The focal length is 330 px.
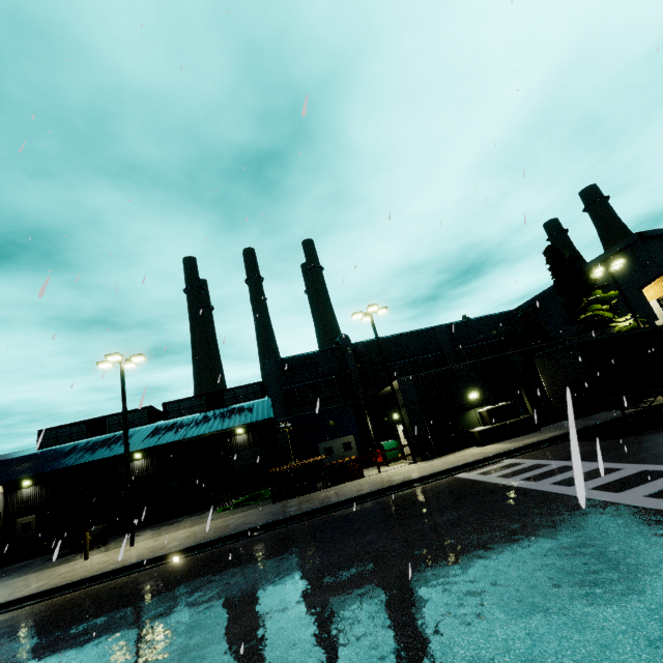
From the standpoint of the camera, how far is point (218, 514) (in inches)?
835

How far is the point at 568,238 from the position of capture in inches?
2167

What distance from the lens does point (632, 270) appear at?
3978cm

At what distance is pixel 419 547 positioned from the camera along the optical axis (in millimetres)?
7703

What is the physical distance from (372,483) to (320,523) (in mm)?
4936

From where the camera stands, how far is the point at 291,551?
32.5ft

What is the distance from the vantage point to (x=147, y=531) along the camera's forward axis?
853 inches

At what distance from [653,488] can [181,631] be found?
10.6 meters

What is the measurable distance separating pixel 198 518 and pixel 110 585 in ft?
35.9

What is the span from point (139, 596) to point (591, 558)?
36.9 feet

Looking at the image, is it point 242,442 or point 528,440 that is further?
point 242,442

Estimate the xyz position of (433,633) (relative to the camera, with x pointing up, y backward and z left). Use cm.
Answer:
(-417, -458, -141)

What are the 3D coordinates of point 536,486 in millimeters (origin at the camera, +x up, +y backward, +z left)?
(-4676, -10008, -6177)

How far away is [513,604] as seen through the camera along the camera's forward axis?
4.75 m

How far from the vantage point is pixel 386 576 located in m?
6.66

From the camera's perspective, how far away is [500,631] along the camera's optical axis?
4.28m

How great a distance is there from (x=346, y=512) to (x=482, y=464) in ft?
21.9

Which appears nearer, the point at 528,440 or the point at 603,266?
the point at 528,440

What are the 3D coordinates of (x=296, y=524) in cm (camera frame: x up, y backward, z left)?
(-770, -1321, 138)

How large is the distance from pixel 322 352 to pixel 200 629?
23235 millimetres

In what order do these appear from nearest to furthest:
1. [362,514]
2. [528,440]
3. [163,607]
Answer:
[163,607]
[362,514]
[528,440]

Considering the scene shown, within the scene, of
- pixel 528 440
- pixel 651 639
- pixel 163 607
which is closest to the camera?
pixel 651 639

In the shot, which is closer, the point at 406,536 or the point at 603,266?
the point at 406,536
